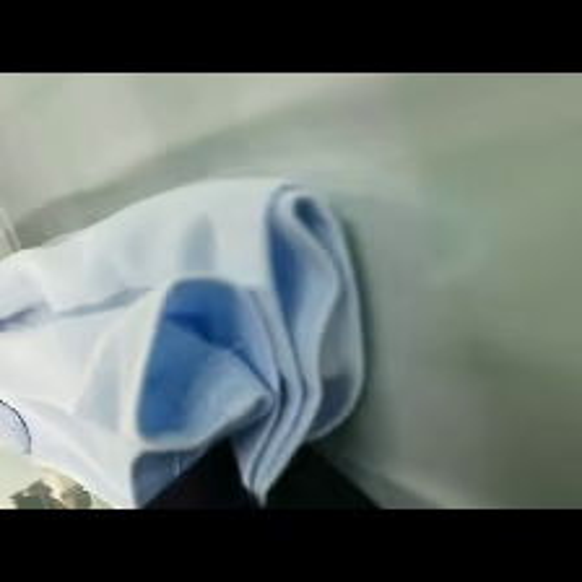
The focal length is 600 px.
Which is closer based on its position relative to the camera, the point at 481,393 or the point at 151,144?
the point at 481,393

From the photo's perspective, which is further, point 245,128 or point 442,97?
point 245,128

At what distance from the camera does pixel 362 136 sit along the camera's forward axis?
0.391 ft

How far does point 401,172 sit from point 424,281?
23mm

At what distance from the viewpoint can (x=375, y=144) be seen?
0.118 m

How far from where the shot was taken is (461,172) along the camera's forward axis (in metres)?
0.106

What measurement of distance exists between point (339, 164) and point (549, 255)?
4.7 cm

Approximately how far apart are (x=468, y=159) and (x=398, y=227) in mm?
22

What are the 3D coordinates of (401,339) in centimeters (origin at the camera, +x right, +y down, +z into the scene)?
(3.4, 0.4, 13.7)

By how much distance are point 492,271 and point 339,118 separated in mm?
44

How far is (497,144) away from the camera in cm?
9.8

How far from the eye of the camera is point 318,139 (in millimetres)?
129

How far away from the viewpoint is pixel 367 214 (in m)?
0.128

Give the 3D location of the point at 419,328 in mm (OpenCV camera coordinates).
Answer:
(37, 1, 131)

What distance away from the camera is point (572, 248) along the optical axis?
9.6cm

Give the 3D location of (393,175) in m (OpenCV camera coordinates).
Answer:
(0.028, -0.029, 0.118)

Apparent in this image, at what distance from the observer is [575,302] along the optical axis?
0.100 m

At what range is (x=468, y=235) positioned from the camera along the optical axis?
0.111m

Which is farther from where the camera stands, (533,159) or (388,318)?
(388,318)
